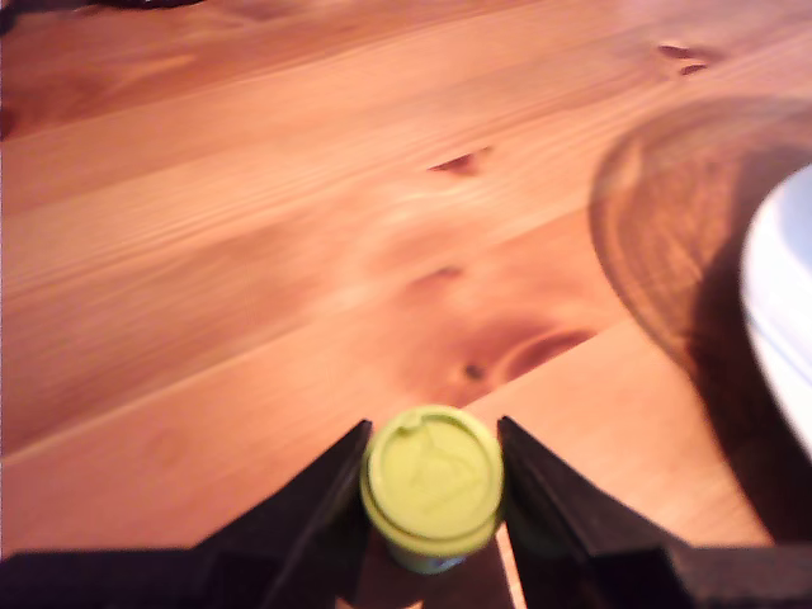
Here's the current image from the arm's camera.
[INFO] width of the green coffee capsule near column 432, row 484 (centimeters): 2.9
